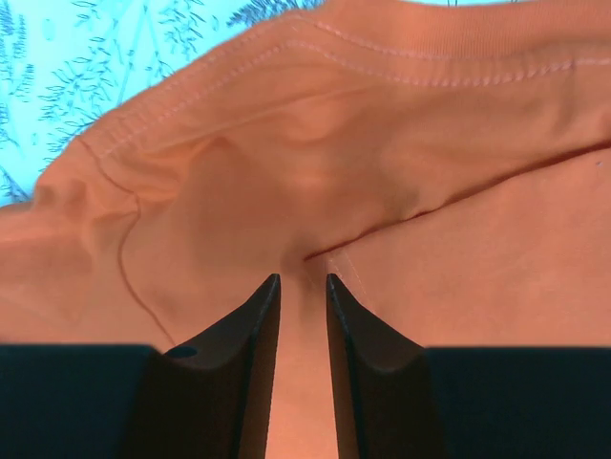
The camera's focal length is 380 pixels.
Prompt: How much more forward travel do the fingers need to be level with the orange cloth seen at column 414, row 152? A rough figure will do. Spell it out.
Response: thirty-three millimetres

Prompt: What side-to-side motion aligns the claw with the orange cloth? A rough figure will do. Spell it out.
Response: forty-two millimetres right

